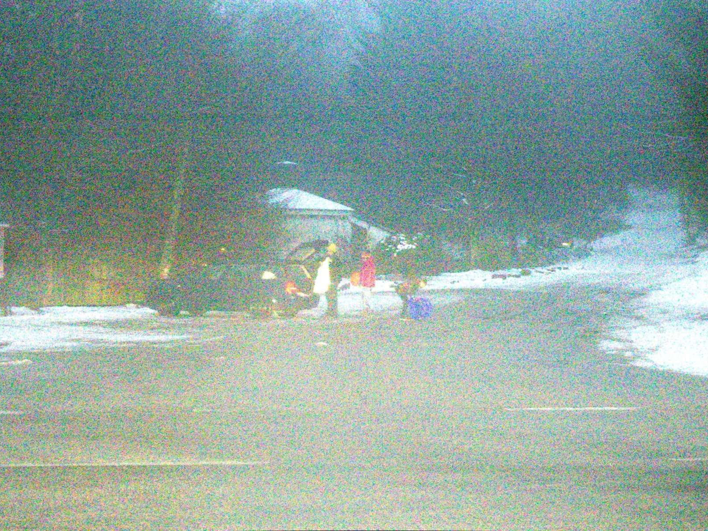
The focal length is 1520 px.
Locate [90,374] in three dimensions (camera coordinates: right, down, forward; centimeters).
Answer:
(-334, 136, 1920)

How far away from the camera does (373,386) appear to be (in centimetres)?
1738

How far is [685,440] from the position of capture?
12332 millimetres

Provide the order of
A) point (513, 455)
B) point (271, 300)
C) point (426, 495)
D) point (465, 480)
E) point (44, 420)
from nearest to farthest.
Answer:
point (426, 495) < point (465, 480) < point (513, 455) < point (44, 420) < point (271, 300)

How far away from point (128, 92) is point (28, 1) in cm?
493

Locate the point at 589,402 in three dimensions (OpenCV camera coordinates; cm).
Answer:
(240, 140, 1550)

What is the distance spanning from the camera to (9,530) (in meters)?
8.38

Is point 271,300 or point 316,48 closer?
point 271,300

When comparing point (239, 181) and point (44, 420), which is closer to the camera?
point (44, 420)

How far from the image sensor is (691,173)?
39.9 meters

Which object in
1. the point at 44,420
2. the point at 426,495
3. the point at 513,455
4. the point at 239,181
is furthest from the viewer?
the point at 239,181

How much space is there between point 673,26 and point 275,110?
1076 centimetres

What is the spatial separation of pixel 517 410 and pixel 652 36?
81.6 feet

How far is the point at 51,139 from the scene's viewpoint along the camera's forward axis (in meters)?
37.2

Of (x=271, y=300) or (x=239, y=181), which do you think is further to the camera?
(x=239, y=181)

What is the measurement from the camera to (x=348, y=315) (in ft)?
119

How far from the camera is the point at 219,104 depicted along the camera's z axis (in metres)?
41.3

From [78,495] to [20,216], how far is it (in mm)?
27015

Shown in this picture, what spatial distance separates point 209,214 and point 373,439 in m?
30.7

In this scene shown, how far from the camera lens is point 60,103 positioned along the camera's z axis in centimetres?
3434

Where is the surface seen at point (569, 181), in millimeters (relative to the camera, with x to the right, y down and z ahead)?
(9535, -3690, 67160)

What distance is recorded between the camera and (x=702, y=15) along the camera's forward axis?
3867cm

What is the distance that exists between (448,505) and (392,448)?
2.52 metres
